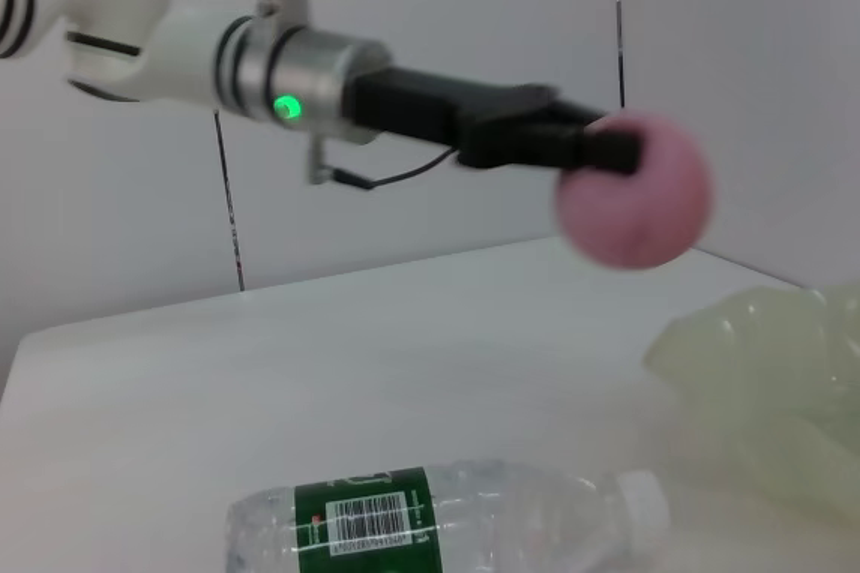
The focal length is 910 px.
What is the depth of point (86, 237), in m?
0.818
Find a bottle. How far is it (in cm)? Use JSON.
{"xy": [455, 522], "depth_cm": 35.7}
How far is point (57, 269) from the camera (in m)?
0.817
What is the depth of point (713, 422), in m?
0.451
